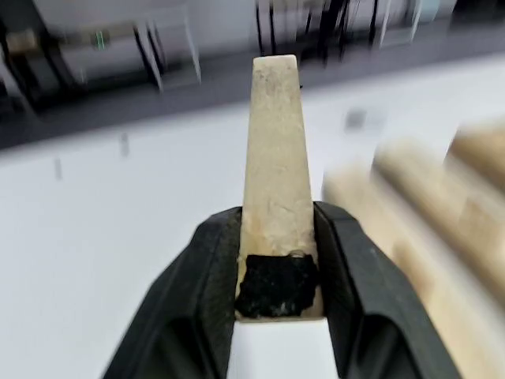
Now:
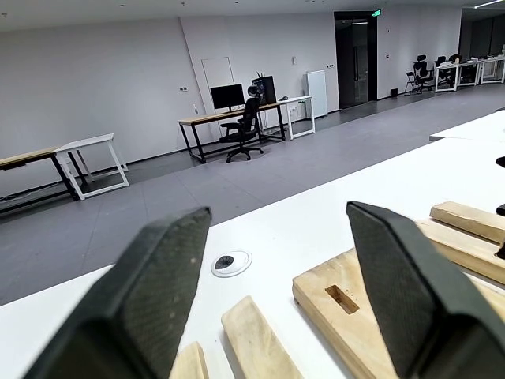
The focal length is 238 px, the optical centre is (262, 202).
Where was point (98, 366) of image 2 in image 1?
on the gripper
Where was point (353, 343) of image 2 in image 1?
out of view
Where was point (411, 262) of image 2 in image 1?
on the gripper
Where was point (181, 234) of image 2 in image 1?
on the gripper
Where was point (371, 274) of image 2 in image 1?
on the gripper
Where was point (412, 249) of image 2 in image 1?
on the gripper
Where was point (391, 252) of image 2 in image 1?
on the gripper
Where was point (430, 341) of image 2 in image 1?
on the gripper
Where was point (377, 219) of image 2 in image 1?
on the gripper
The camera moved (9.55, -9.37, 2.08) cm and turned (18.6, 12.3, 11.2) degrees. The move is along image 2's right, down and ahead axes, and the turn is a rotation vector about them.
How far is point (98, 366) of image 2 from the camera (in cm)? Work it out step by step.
Same point in image 1: it moves with the camera, so can't triangulate
Depth ~ 4.8 cm
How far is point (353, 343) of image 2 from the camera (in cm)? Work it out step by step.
Same point in image 1: out of view, so can't triangulate
Depth ~ 20.1 cm
